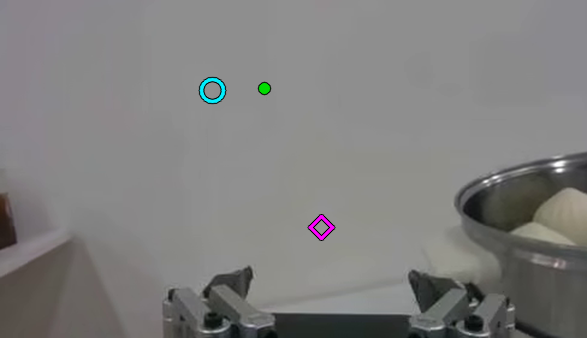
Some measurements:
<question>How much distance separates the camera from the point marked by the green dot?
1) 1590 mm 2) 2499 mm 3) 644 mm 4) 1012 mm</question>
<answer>3</answer>
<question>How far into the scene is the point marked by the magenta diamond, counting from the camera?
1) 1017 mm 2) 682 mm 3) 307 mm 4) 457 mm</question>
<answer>2</answer>
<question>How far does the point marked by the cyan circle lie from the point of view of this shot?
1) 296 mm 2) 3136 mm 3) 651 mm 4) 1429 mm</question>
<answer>3</answer>
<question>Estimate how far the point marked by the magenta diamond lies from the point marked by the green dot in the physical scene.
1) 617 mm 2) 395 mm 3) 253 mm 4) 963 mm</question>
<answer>3</answer>
